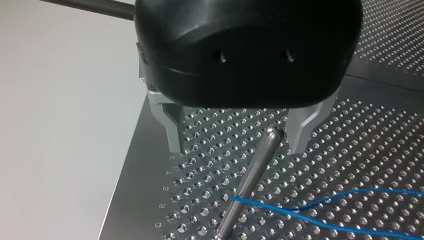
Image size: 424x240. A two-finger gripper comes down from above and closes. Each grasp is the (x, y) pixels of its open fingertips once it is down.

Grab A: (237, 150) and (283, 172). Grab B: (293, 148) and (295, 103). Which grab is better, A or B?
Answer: A

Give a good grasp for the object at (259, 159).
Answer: [[235, 151], [283, 176]]

